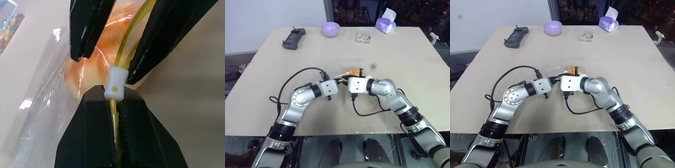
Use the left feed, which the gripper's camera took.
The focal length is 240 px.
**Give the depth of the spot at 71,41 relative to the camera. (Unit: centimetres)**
8.7 cm

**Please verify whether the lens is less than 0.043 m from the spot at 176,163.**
no

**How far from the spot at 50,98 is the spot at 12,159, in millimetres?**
78 mm

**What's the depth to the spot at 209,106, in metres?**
0.152 m

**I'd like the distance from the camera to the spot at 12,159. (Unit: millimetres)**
249 mm

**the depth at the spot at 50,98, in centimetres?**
25.1 cm

